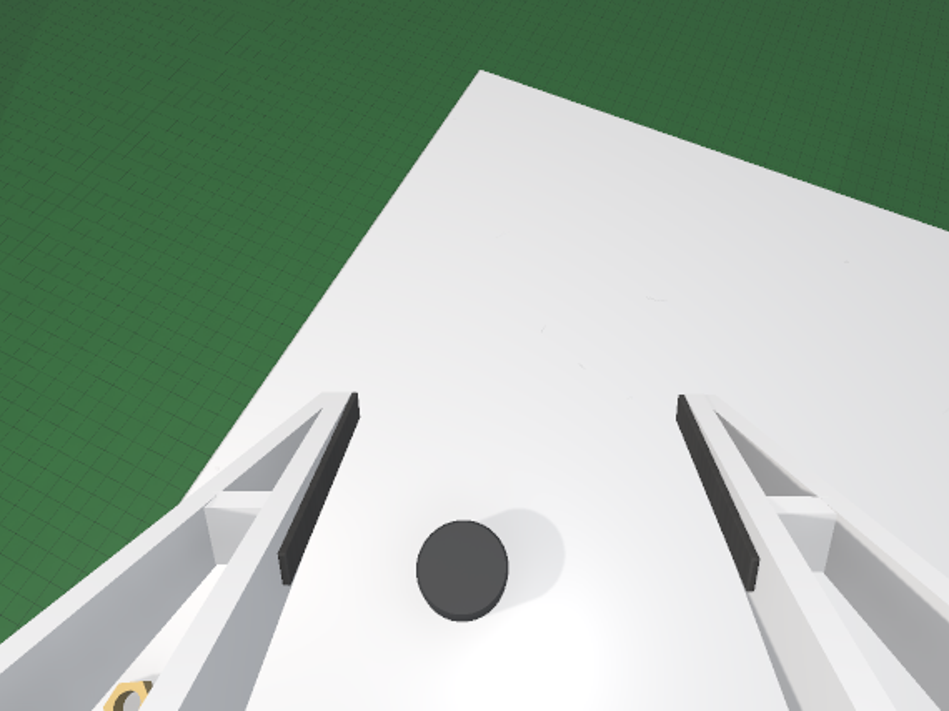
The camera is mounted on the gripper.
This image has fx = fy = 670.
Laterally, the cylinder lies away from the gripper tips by 0.026 m to the left.
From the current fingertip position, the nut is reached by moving 0.186 m to the left, 0.241 m down and 0.139 m forward.
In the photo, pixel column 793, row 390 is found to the right of the gripper.
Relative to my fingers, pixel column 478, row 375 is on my left.
